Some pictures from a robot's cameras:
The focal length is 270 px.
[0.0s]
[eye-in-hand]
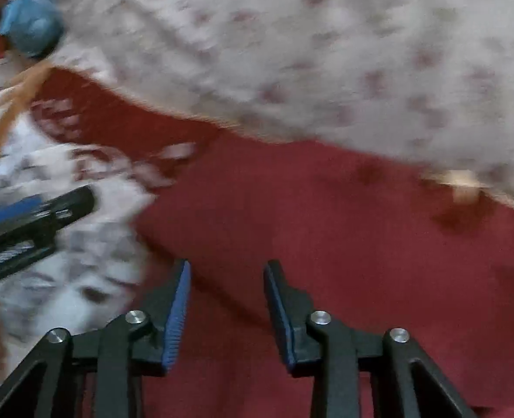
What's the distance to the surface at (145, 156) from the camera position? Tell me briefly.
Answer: Close to 11.7 inches.
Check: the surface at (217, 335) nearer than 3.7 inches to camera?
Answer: No
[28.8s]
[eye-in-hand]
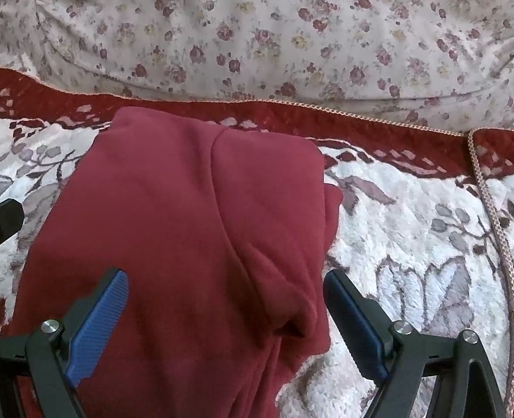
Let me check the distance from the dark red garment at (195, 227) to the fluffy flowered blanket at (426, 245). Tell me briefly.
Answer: Roughly 8.6 inches in a straight line.
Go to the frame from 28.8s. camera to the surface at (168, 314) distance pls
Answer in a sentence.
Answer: The surface at (168, 314) sits about 4.8 inches away.
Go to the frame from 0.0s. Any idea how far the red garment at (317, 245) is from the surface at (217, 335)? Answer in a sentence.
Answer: It comes to 3.3 inches.
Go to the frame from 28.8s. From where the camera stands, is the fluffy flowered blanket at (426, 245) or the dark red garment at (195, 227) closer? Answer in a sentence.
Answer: The dark red garment is in front.
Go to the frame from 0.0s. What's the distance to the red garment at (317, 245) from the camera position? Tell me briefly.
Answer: Depth: 6.7 inches.
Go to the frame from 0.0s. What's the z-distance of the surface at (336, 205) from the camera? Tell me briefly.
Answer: Looks like 7.6 inches.
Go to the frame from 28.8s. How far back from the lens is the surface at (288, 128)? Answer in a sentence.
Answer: It's 14.3 inches away.
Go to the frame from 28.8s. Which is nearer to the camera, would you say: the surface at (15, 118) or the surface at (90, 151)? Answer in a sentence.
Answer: The nearer one is the surface at (90, 151).
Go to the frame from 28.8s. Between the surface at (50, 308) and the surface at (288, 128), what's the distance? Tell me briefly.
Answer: Best guess: 13.6 inches.
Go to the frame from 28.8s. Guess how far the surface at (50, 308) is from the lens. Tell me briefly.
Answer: Looks like 4.4 inches.
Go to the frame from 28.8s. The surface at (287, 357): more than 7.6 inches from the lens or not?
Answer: No
